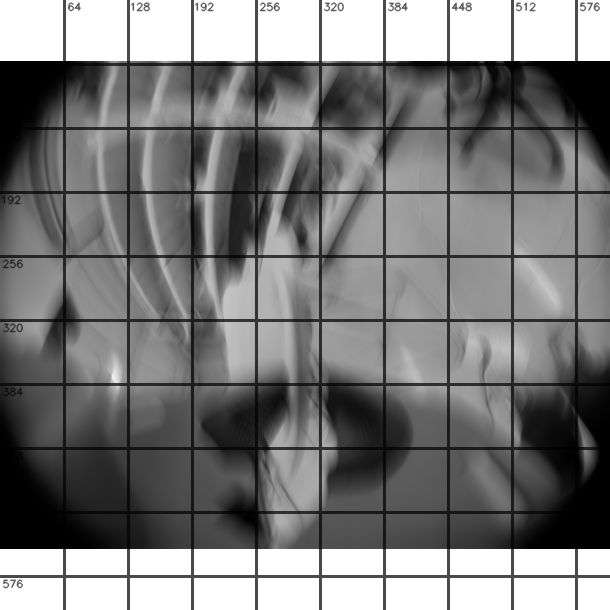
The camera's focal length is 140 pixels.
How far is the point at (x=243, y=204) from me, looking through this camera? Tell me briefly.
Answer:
It's about 45.8 inches away.
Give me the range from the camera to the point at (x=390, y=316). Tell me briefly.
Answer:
Its depth is about 26.4 inches.
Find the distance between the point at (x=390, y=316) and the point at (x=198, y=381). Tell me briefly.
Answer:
226.7 inches
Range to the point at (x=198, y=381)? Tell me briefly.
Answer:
Depth: 150.4 inches.
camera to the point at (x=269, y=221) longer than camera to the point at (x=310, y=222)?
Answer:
No
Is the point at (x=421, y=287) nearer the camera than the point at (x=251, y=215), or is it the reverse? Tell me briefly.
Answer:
Pretty sure it's the point at (x=421, y=287).
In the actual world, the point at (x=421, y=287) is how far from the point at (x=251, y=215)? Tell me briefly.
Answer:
roughly 60.1 inches
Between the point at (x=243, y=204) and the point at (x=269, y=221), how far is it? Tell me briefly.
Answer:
roughly 25.1 inches
